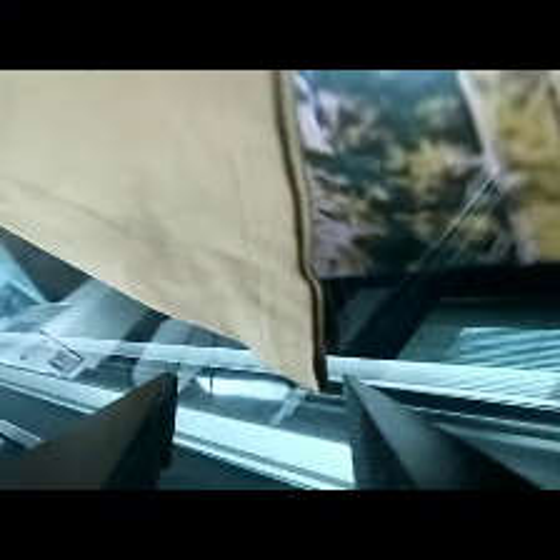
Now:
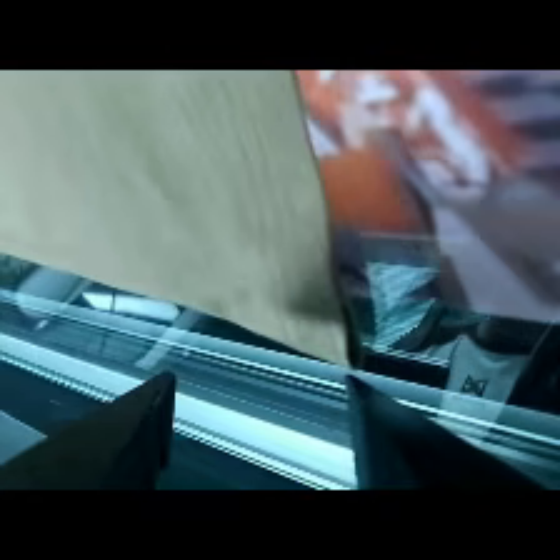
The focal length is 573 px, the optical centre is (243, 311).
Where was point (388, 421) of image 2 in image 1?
on the gripper
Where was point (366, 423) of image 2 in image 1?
on the gripper
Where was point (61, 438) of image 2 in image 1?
on the gripper
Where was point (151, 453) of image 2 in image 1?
on the gripper
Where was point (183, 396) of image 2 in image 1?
[280, 430]
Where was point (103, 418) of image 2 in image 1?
on the gripper
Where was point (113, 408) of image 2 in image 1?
on the gripper
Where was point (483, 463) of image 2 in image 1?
on the gripper
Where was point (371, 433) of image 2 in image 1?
on the gripper
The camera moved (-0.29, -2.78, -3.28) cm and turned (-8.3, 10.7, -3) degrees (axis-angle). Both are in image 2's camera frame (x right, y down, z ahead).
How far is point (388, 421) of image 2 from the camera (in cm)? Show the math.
Match in image 1: it moves with the camera, so can't triangulate
Depth ≈ 13.0 cm
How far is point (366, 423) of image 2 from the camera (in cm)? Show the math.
Match in image 1: it moves with the camera, so can't triangulate
Depth ≈ 14.1 cm
